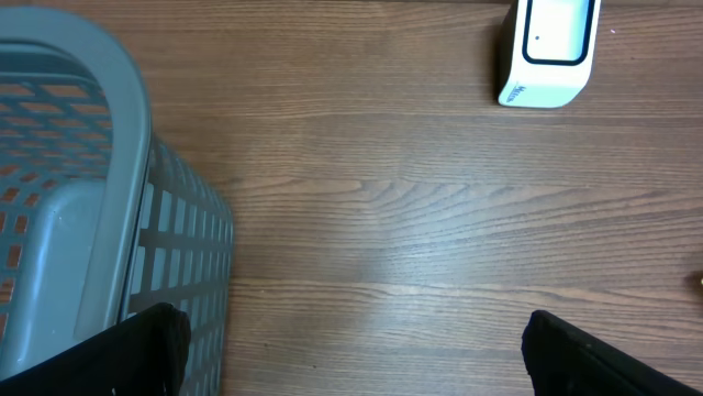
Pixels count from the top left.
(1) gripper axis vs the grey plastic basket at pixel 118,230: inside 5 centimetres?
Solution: nope
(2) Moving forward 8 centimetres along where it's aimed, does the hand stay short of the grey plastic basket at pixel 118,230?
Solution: nope
